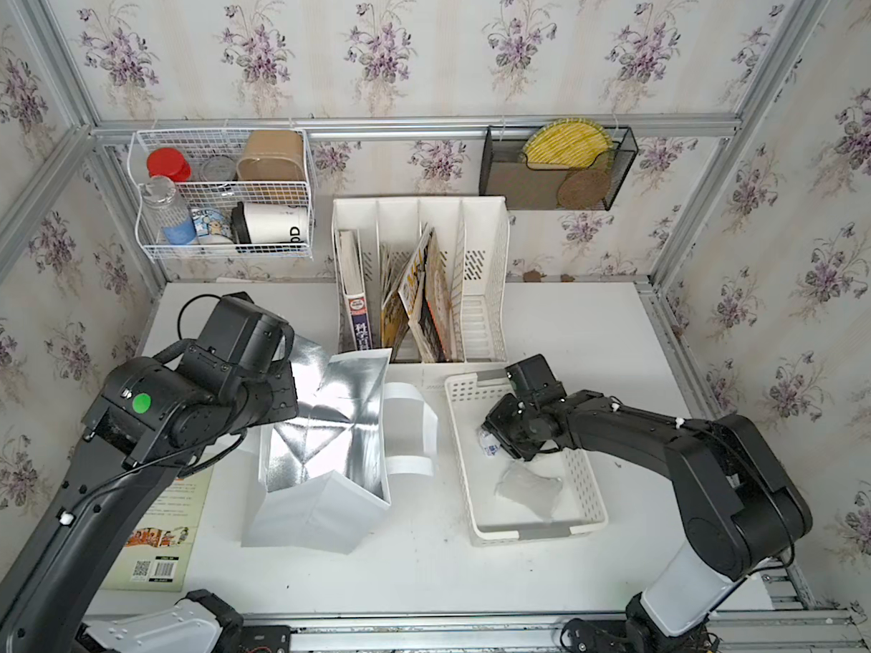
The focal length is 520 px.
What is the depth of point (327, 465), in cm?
91.7
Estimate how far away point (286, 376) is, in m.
0.565
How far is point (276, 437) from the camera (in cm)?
90.8
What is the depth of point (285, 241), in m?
0.956
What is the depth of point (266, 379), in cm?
56.1
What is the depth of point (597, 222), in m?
1.167
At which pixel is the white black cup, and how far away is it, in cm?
(254, 223), 95.1 cm
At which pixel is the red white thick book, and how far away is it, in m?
(356, 297), 0.863 m
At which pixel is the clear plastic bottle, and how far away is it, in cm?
(172, 218), 92.9 cm
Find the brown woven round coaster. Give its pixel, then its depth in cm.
(586, 187), 98.3 cm
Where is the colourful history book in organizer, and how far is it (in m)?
(437, 334), 0.954 m
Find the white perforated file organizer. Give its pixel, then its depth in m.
(419, 275), 0.956 m
